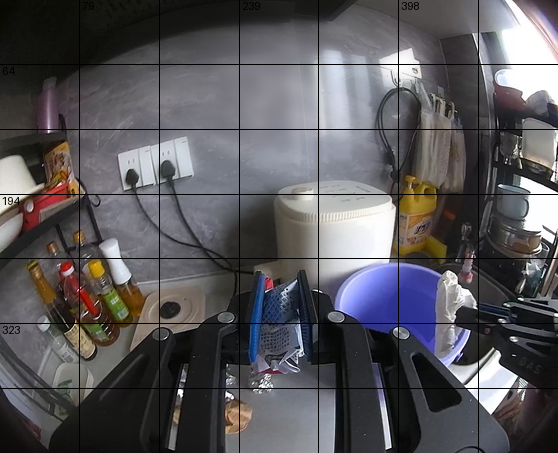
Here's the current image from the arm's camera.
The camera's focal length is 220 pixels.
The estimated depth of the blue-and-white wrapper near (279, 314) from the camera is 10 cm.
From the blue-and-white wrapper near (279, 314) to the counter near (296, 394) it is 28 cm.
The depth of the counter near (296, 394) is 27 cm.
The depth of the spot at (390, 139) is 50 cm.
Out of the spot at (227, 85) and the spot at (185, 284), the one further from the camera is the spot at (185, 284).
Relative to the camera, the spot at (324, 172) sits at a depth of 50 cm.
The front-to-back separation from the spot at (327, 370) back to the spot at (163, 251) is 17 cm.
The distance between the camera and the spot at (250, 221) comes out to 50 cm.
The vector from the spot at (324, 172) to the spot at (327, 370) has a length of 43 cm.
